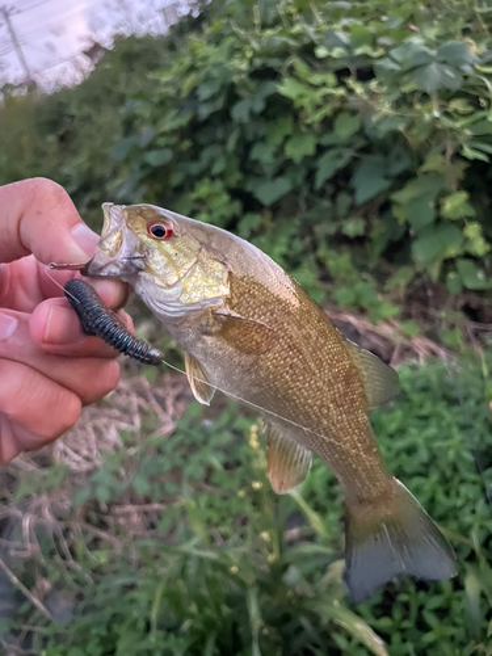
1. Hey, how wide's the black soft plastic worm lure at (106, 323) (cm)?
0.9
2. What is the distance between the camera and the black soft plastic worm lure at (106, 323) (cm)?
24.1
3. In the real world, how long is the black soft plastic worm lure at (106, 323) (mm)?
40
